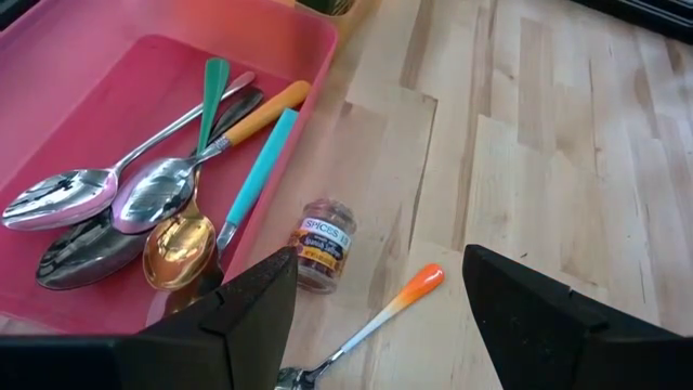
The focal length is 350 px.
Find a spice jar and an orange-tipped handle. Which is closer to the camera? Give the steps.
Spice jar: at (321, 237), depth ≈ 22.0 cm
Orange-tipped handle: at (289, 98), depth ≈ 30.2 cm
Comparison: 22.0 < 30.2
Closer to the camera: spice jar
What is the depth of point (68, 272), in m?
0.194
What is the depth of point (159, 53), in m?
0.309
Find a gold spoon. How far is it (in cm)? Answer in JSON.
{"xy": [179, 247], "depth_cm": 21.1}
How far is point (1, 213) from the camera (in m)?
0.225
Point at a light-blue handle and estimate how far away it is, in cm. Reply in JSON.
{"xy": [271, 152], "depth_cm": 27.2}
